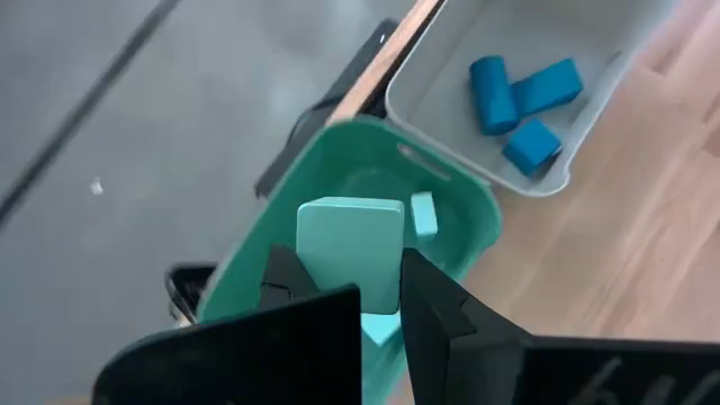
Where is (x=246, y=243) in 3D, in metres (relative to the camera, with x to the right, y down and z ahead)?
(-0.081, 0.027, 0.257)

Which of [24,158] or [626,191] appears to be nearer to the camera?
[626,191]

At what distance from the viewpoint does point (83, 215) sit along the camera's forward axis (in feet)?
4.515

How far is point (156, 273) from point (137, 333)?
21.2 cm

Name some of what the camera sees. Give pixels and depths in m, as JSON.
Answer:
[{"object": "teal block", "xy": [350, 250], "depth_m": 0.100}]

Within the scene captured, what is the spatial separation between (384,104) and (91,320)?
1.470 m

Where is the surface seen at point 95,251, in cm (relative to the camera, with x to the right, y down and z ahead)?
(-99.4, 17.0, 134.1)

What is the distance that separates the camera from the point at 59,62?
152.9cm

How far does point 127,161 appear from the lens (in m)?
1.391

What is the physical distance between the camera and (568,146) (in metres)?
0.280

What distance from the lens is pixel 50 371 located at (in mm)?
1281

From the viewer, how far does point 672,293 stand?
0.283 m

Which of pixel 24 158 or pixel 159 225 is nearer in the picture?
pixel 159 225

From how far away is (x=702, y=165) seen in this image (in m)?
0.297

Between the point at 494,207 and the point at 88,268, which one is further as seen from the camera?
the point at 88,268

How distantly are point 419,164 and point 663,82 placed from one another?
0.766 ft

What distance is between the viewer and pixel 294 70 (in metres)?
1.356

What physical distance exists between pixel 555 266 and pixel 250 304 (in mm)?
254
